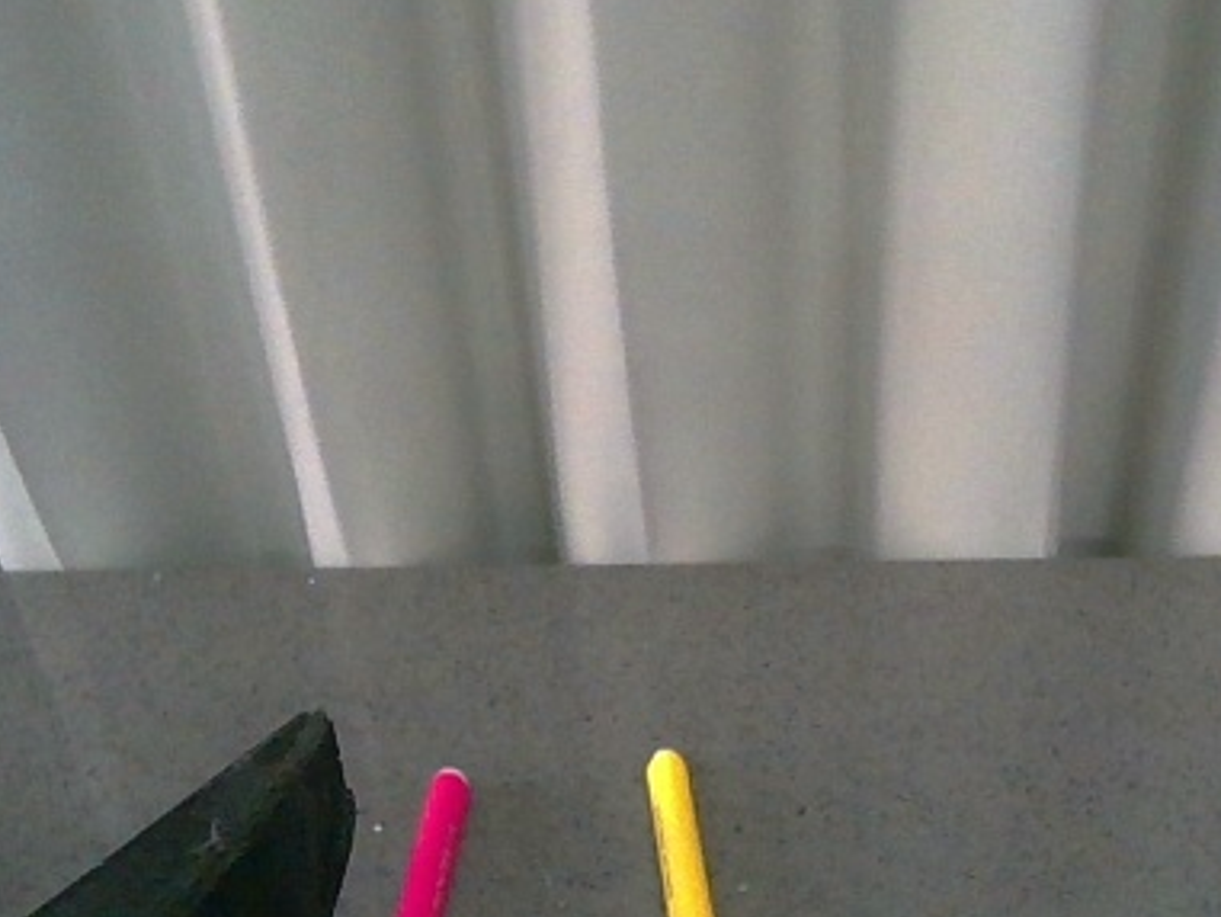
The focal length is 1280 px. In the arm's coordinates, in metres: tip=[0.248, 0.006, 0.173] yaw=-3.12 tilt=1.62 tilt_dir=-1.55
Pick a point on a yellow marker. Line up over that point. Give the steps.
Yellow marker: at (690, 912)
Going straight down, the gripper lands: below the image
Offset right in the image ≈ -0.035 m
Offset up in the image ≈ 0.248 m
Image right, in the arm's axes = (cos(yaw), sin(yaw)) = (cos(-3.12), sin(-3.12)) = (-1.000, -0.022)
Image up, in the arm's axes = (-sin(yaw), cos(yaw)) = (0.022, -1.000)
Move = offset right · image right + offset up · image up = -0.035 · (-1.000, -0.022) + 0.248 · (0.022, -1.000) = (0.040, -0.247) m
Target = tip + move = (0.248, 0.006) + (0.040, -0.247) = (0.288, -0.241) m
Length of the move = √(0.040² + (-0.247)²) = 0.250 m
Already lined up (within 0.02 m)? 0.250 ≥ 0.02, so no
